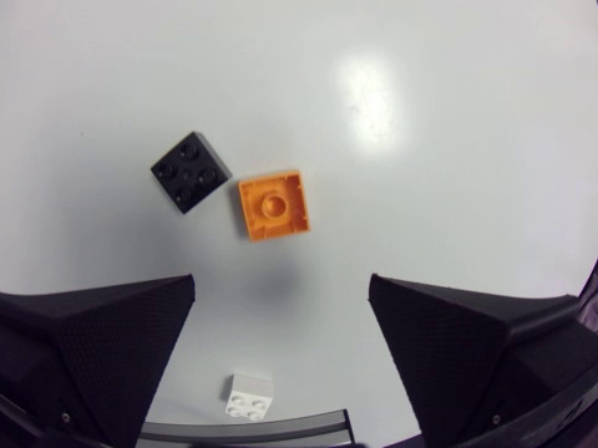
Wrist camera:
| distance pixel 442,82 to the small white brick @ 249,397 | 10.2 inches |
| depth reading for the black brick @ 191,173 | 5.4 inches |
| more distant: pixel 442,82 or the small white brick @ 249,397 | The small white brick @ 249,397 |
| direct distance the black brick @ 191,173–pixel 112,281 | 4.2 inches |
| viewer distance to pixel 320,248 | 6.9 inches |
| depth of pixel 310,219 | 6.6 inches |
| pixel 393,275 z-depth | 7.3 inches |
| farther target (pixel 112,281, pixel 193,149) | Pixel 112,281 |
